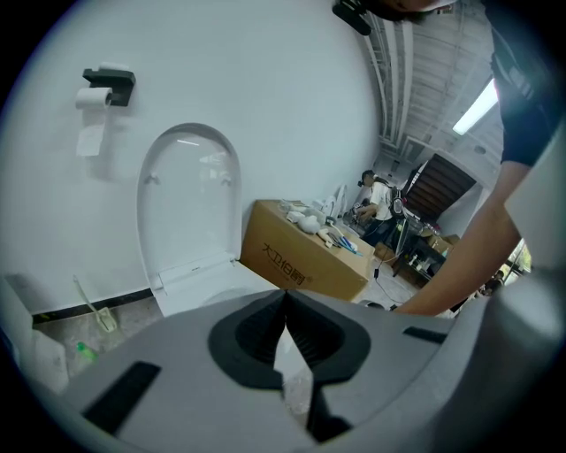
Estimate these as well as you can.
Operator: What depth does the camera see point (291, 230) at?
Robot: 71.0cm.
Operator: Find the raised lid. Give the pixel, then the depth in cm.
Robot: (187, 199), 37.5cm
Operator: Which one is more distant from the lens: point (326, 287) or point (324, 189)?
Robot: Point (324, 189).
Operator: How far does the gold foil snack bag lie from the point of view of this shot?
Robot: Not in frame.
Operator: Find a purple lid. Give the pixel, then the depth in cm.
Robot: Not in view.
